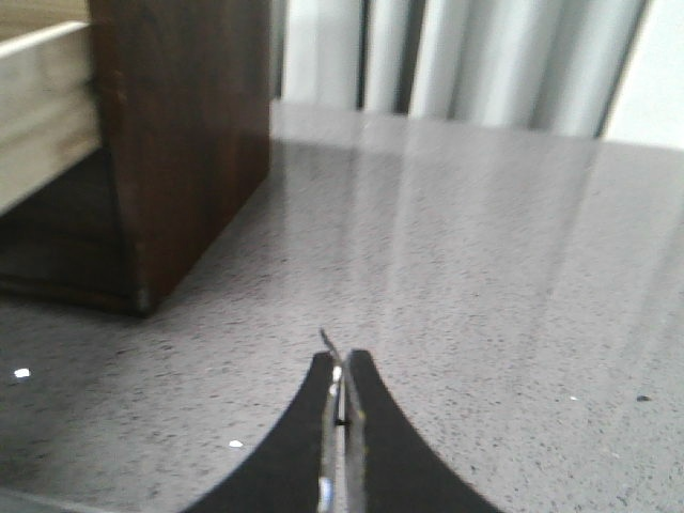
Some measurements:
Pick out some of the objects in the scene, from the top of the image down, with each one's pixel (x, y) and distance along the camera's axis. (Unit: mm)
1. white curtain: [550, 65], 707 mm
2. dark brown wooden cabinet: [182, 89], 322 mm

